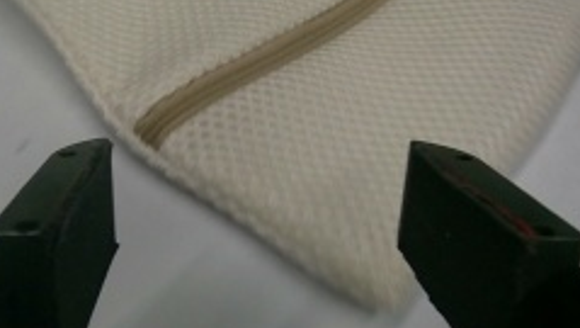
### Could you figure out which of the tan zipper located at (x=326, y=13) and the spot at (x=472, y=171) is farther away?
the tan zipper located at (x=326, y=13)

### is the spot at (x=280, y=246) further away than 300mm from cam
nope

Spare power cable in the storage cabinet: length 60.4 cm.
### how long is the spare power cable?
60.4 cm

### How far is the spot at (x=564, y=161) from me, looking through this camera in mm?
about 193mm

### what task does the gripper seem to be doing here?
Probably reaching to grasp a fabric item

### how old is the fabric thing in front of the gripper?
Can't tell its age from a photo.

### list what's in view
A cream textured fabric item with a zipper, a pale flat surface under it, and two dark gripper jaws.

